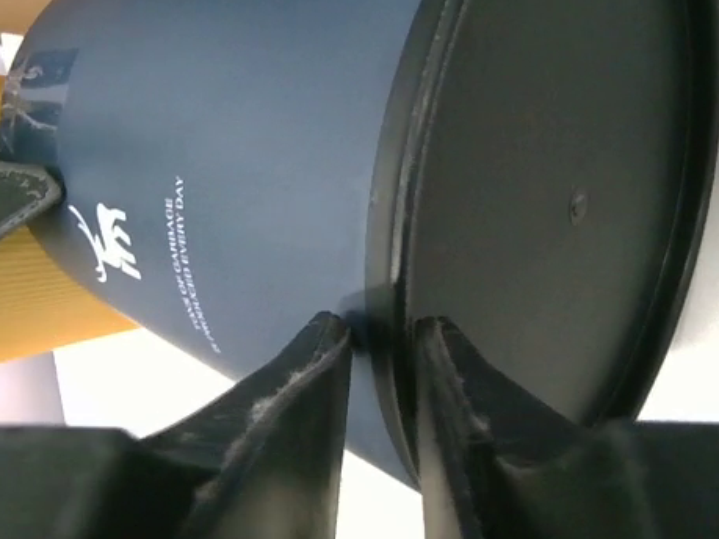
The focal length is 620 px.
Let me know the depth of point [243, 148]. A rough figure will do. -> I'd estimate 6 inches.
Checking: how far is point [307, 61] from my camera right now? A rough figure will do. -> Around 6 inches.
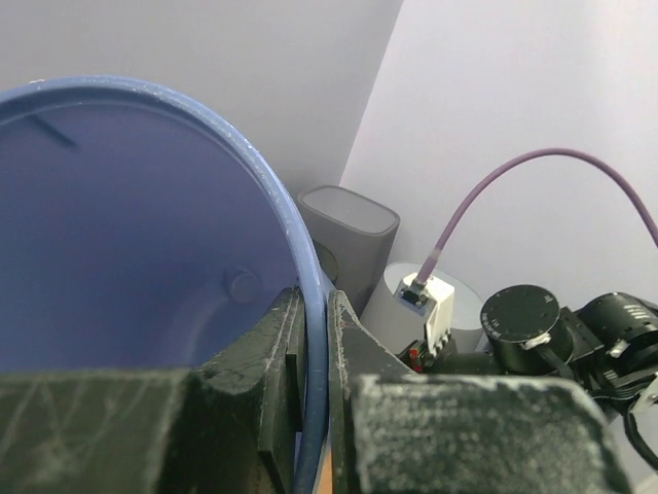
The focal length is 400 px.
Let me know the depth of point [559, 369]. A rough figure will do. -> I'd estimate 11 inches.
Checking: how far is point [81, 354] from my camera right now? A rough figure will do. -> Around 8 inches.
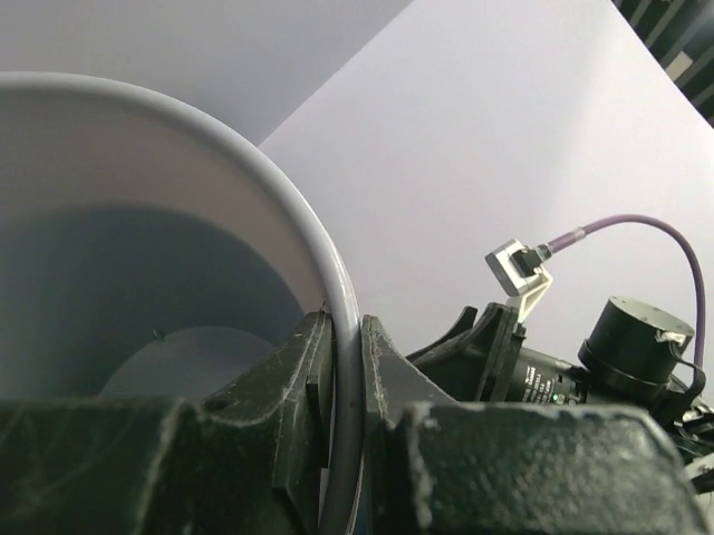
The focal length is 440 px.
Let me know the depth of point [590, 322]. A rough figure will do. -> I'd estimate 29 inches.
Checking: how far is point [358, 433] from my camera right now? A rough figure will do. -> Around 5 inches.
